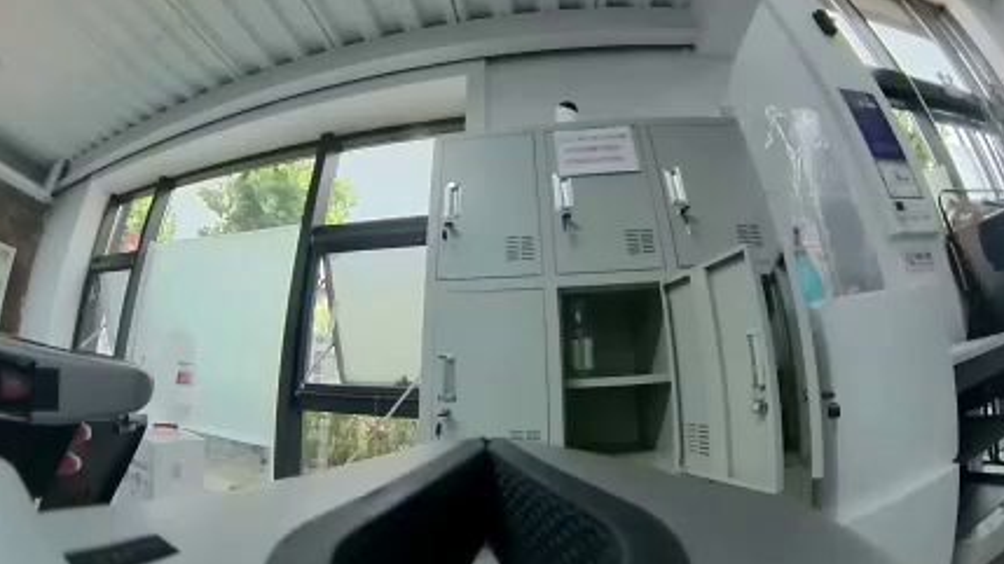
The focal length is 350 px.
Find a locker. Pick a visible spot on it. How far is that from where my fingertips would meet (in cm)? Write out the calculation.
Where the fingertips would meet: at (463, 426), depth: about 10.7 cm
Locker: at (487, 216), depth: about 89.8 cm
Ahead = object depth - fingertip depth = 89.8 - 10.7 = 79.1 cm
Right of the fingertips: about 1.3 cm
Down from the fingertips: about -16.8 cm
Distance = sqrt(ahead^2 + right^2 + down^2) = sqrt(79.1^2 + 1.3^2 + (-16.8)^2) = 80.9 cm
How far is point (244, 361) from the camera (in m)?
1.712
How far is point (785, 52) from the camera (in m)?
1.451
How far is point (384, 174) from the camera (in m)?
2.005
